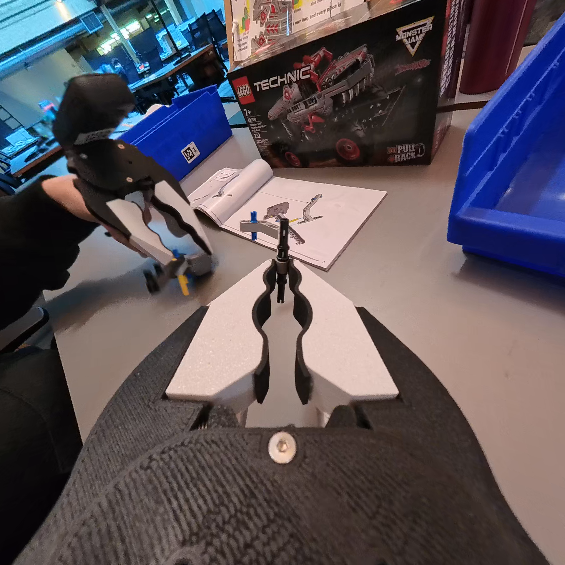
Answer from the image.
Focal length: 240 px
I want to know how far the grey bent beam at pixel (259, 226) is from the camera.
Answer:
About 182 mm
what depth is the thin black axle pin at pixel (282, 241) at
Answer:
About 131 mm
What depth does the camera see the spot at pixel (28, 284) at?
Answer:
About 329 mm
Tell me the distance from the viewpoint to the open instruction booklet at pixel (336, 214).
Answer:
About 287 mm
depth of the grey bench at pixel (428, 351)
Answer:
About 168 mm
